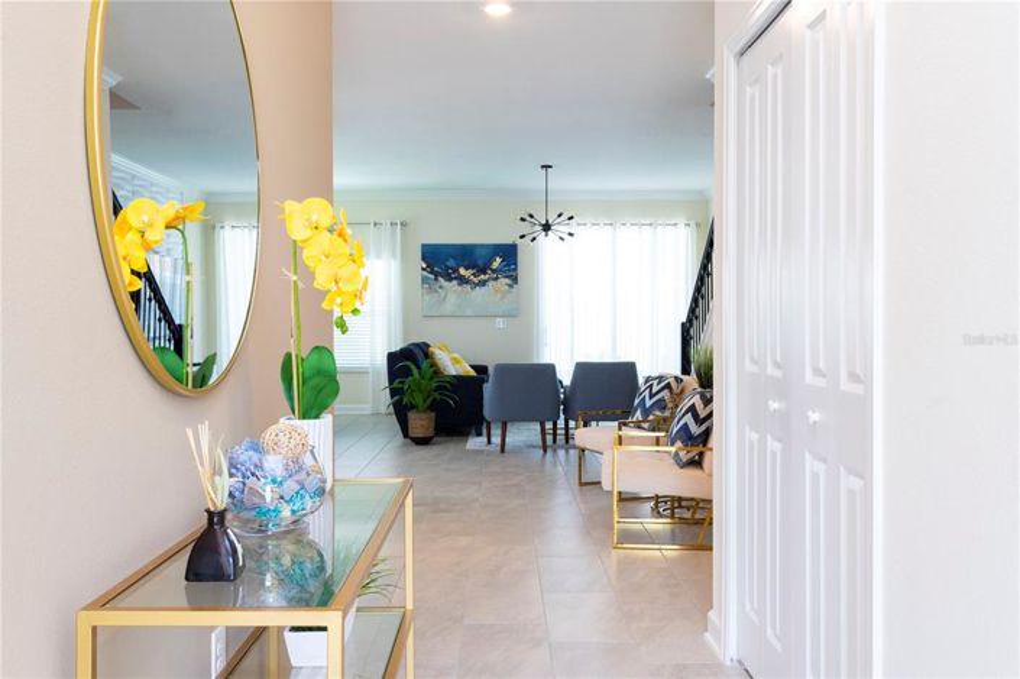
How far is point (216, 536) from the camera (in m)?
1.33
